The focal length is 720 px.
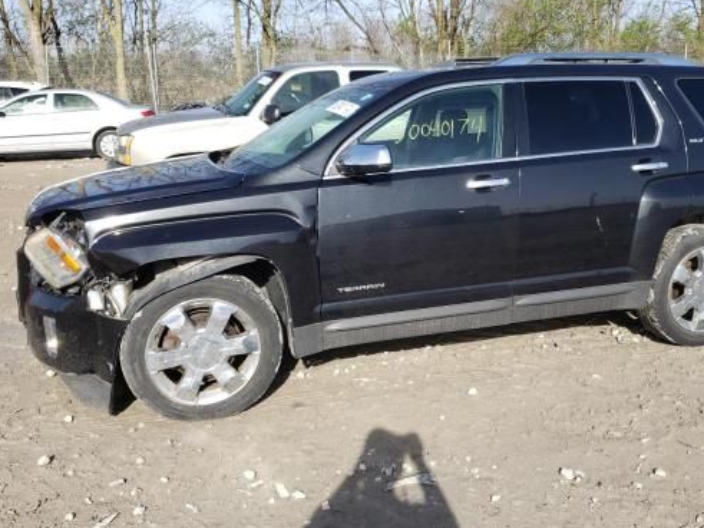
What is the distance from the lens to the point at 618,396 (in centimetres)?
396

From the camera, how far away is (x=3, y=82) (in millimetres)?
15981

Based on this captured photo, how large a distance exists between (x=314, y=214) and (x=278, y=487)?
4.46 feet

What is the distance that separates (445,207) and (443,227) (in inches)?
4.3

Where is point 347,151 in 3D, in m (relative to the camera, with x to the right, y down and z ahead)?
(-0.02, -0.60, 3.83)

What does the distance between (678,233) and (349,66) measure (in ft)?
20.7

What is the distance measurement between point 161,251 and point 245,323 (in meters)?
0.57

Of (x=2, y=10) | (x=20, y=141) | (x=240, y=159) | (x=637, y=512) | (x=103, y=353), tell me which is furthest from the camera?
(x=2, y=10)

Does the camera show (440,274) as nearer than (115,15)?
Yes

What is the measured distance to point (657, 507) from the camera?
9.76ft

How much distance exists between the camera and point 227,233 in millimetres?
3618

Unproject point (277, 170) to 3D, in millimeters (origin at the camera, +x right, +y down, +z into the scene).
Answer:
(-397, -502, 3838)

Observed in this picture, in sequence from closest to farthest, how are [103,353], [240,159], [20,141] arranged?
[103,353], [240,159], [20,141]

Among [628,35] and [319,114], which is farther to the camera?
[628,35]

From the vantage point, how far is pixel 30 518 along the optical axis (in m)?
3.05

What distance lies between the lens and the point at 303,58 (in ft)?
69.5

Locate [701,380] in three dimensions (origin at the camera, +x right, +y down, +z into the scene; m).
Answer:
(2.04, 0.68, 4.12)

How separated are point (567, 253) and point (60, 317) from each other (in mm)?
2777

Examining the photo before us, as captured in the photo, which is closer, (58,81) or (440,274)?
(440,274)

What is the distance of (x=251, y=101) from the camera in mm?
9009

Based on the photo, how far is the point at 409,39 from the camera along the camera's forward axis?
25884mm

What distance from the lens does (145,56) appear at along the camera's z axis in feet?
63.5

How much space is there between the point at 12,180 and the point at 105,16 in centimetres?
1262
